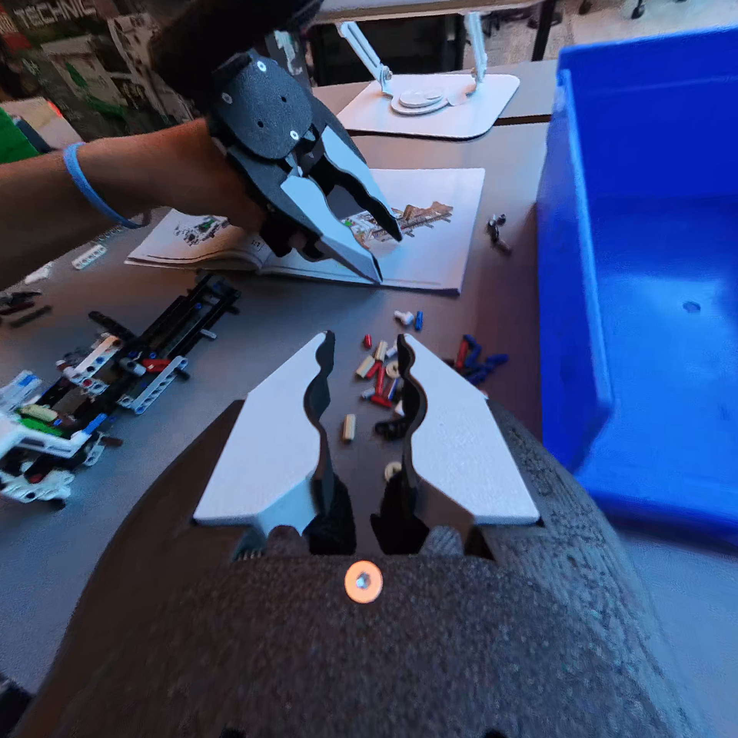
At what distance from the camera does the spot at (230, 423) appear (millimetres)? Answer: 85mm
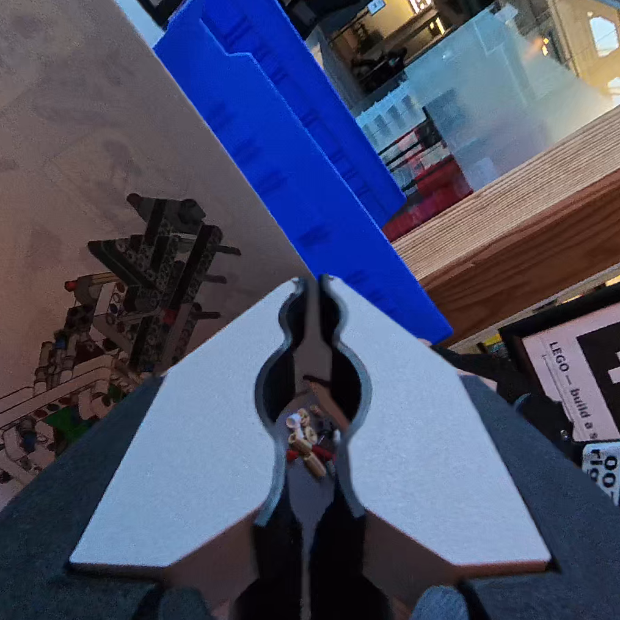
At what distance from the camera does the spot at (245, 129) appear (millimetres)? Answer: 281mm
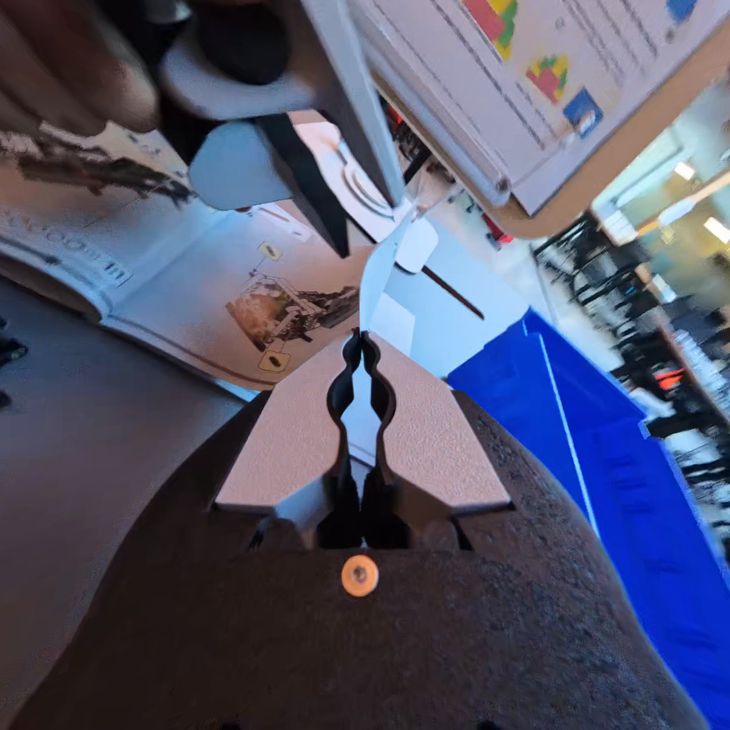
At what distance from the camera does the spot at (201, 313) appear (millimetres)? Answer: 186mm
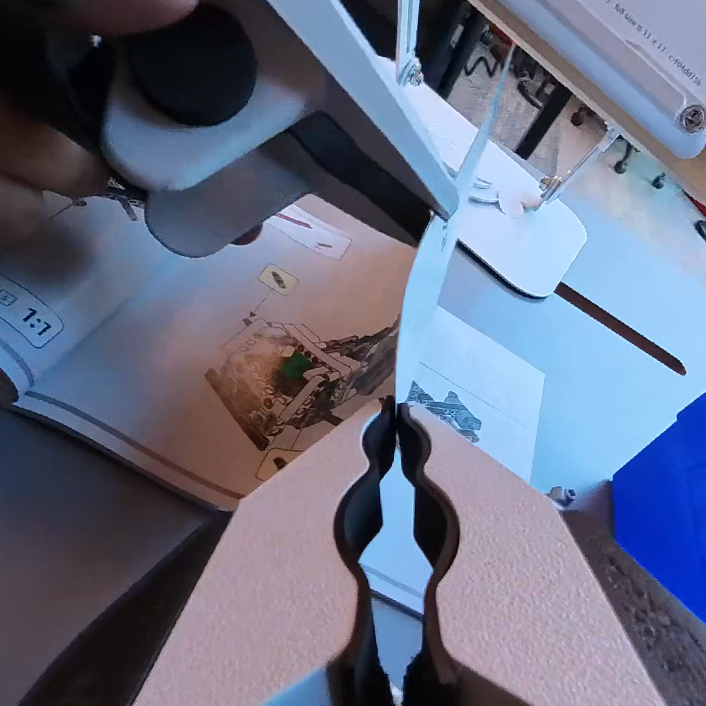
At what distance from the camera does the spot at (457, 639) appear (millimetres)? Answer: 66mm
